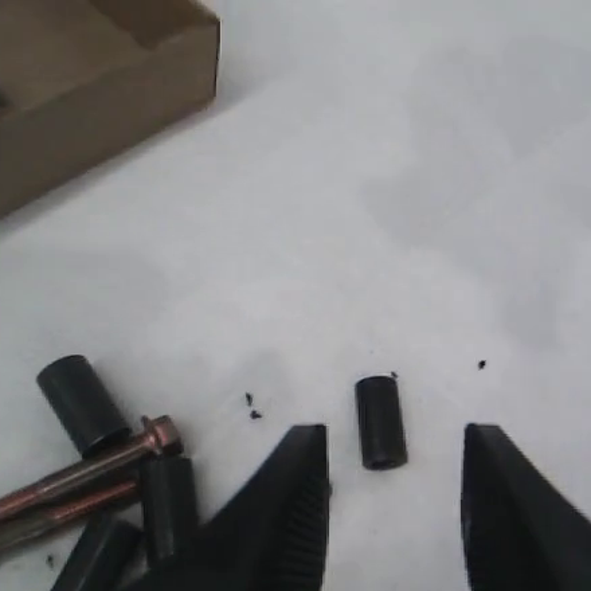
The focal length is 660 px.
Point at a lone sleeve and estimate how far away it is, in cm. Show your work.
Position in the image: (379, 423)
Edge pixels: (374, 376), (385, 469)
Size in the image = sqrt((385 - 374)^2 + (469 - 376)^2) = 94 px
Physical size ≈ 3.6 cm
Distance from the camera = focal length * physical size / size in the image = 660 * 3.6 / 94 = 25.3 cm
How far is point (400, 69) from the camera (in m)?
0.37
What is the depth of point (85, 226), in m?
0.27
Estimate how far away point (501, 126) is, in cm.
37.4
